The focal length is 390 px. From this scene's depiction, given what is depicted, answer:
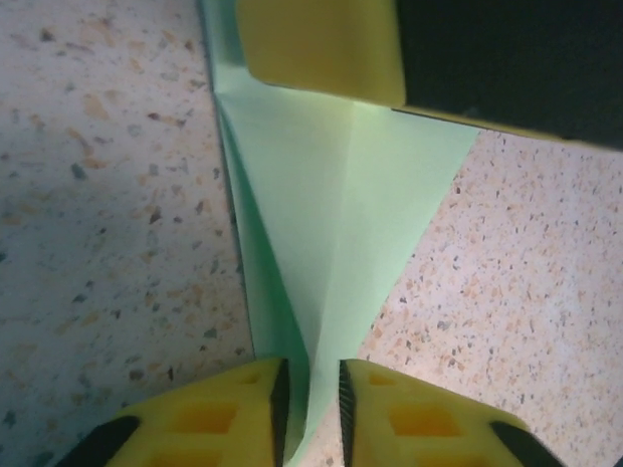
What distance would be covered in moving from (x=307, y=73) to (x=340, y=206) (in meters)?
0.047

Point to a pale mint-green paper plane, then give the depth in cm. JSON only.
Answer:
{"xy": [330, 195], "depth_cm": 10.0}

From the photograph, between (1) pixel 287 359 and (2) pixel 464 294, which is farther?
(2) pixel 464 294

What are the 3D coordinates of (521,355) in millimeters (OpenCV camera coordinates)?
(84, 49, 156)

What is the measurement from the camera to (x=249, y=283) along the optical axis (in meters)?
0.090

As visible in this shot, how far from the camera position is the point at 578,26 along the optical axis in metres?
0.040

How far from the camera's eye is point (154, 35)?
7.5cm

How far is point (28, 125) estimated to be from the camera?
65mm

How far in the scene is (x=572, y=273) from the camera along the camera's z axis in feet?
0.574

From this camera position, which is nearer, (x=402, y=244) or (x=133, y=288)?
(x=133, y=288)

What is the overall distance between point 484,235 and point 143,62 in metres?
0.117

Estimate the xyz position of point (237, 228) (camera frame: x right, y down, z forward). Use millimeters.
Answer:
(-16, -1, 87)

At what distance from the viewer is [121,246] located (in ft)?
0.245

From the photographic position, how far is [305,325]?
9.9 centimetres

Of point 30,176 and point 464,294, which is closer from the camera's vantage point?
point 30,176

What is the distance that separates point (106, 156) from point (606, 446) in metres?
0.272

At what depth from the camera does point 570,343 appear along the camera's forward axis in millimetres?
179
